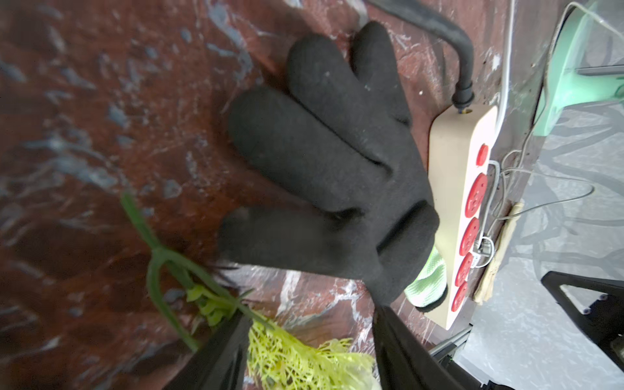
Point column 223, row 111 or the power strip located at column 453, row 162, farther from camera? power strip located at column 453, row 162
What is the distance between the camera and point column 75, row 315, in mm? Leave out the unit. 60
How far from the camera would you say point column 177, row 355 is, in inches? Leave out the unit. 3
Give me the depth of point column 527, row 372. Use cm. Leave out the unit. 56
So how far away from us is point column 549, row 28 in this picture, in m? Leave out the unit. 0.31
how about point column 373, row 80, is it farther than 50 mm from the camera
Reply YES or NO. YES
